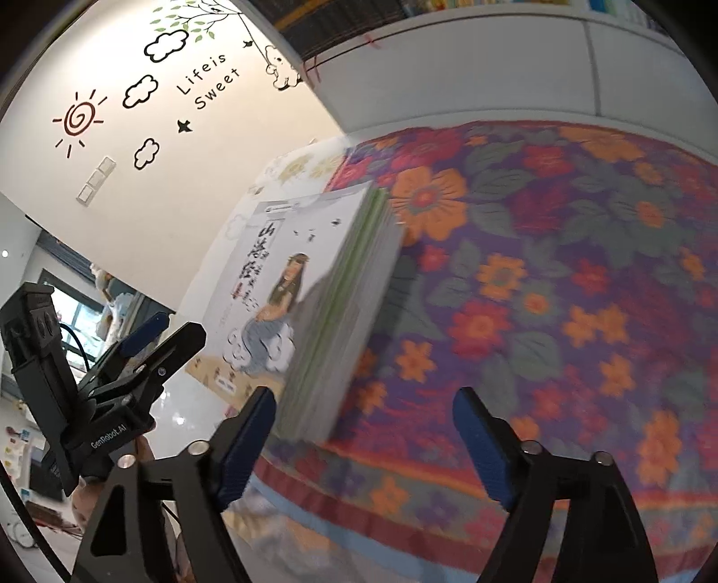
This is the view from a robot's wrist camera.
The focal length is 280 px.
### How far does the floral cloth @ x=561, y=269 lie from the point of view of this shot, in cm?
About 18.0 cm.

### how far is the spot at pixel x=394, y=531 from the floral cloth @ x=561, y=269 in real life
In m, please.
About 0.239 m.

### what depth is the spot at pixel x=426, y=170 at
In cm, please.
About 29.2 cm.

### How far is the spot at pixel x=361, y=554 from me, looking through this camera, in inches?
About 6.3 in.

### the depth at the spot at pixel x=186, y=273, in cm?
About 124.3 cm.

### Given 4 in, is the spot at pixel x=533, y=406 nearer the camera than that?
No.

